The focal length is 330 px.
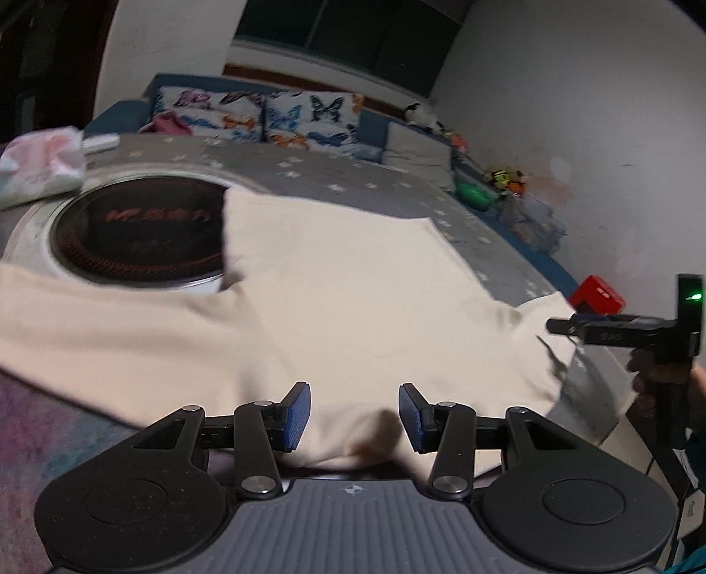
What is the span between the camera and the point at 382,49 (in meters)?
2.288

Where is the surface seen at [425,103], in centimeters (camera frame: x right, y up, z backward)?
(69.8, 205.4, -274.8)

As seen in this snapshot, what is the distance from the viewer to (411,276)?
33.1cm

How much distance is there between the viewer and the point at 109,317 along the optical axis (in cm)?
17.0

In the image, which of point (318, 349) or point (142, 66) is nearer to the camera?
point (318, 349)

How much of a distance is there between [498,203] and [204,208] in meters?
2.236

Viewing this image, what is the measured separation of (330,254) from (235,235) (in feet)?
0.301

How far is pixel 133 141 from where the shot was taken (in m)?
0.404

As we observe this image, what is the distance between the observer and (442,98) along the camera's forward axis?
2.670m

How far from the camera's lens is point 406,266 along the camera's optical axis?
13.53 inches

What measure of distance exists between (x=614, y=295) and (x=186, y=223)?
6.613ft

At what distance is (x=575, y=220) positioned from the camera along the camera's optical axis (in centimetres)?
181.5

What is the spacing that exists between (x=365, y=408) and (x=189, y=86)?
1.916m

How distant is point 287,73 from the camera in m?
1.950

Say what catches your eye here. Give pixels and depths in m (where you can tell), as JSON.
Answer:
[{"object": "grey star-patterned table", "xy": [309, 172], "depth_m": 0.506}, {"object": "round black hotplate", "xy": [137, 230], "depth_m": 0.250}, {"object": "pink-and-white bag", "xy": [42, 166]}]

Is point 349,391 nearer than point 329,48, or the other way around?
point 349,391

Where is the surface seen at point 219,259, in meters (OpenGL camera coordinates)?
(-0.115, 0.043, -0.259)

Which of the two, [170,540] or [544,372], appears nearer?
[170,540]
